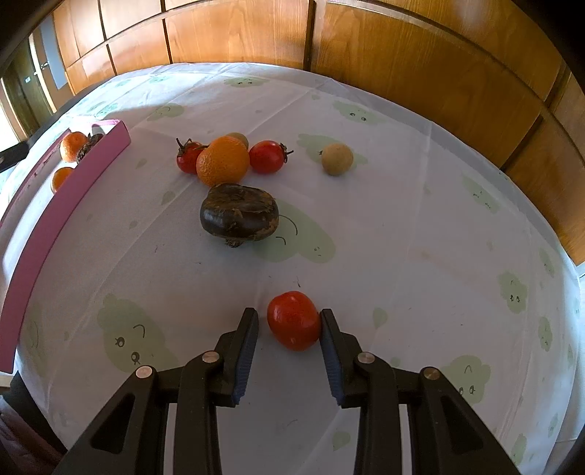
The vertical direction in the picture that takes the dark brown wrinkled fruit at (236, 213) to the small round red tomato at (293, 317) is down.
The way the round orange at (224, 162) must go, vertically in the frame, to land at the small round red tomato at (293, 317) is down.
